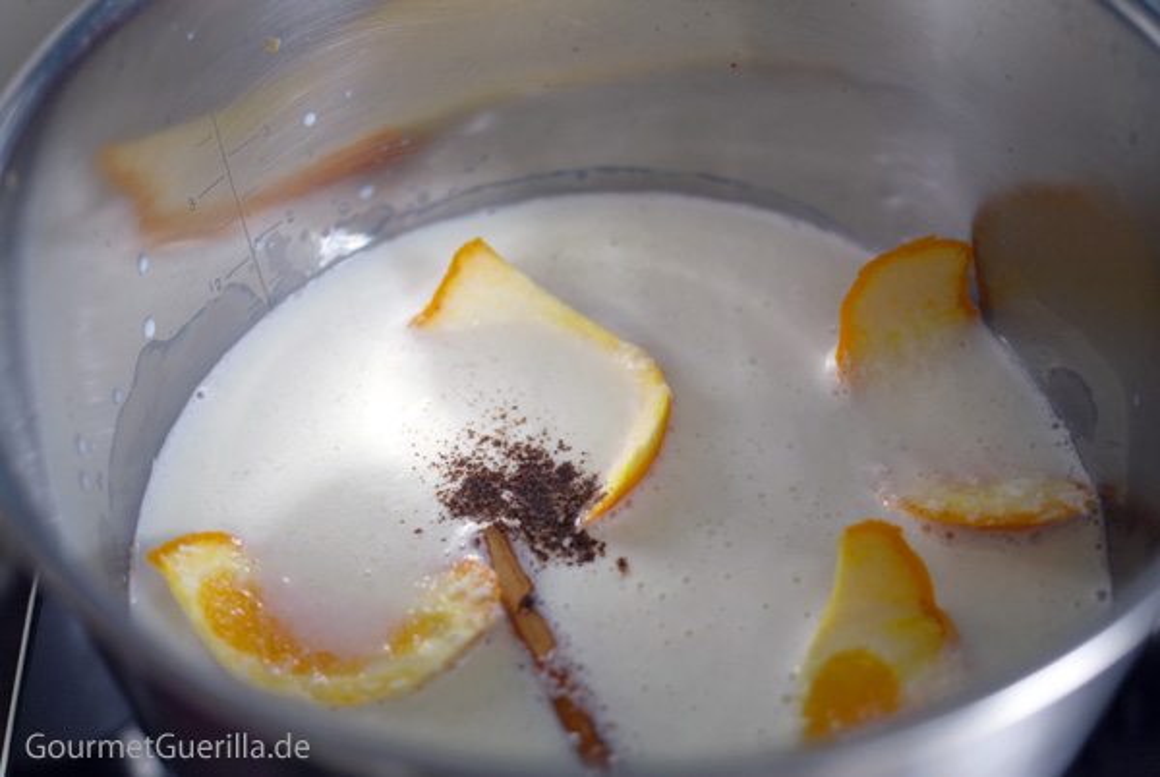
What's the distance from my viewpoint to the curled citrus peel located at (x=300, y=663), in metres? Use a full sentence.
The curled citrus peel located at (x=300, y=663) is at a depth of 0.310 metres.
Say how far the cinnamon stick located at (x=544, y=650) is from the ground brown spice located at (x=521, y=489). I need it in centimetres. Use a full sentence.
The cinnamon stick located at (x=544, y=650) and the ground brown spice located at (x=521, y=489) sit about 3.6 centimetres from each other.
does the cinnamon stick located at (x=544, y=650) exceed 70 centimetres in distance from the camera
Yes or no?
No
